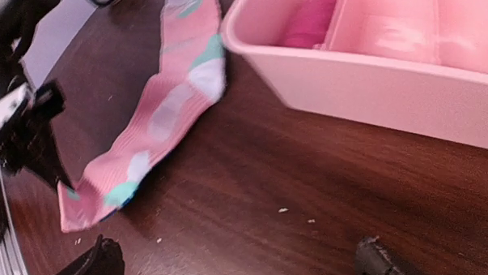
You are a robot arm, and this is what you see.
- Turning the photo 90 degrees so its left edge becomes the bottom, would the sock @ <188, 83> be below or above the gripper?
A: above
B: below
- B
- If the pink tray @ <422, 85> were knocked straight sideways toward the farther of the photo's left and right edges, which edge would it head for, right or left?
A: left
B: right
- A
